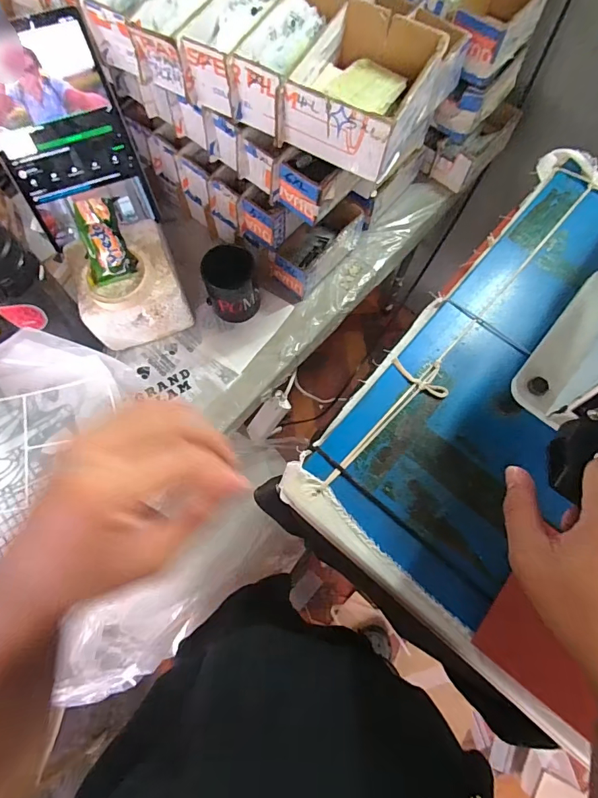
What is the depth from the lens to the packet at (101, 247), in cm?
57.4
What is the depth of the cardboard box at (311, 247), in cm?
70.2
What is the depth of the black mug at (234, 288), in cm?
65.8
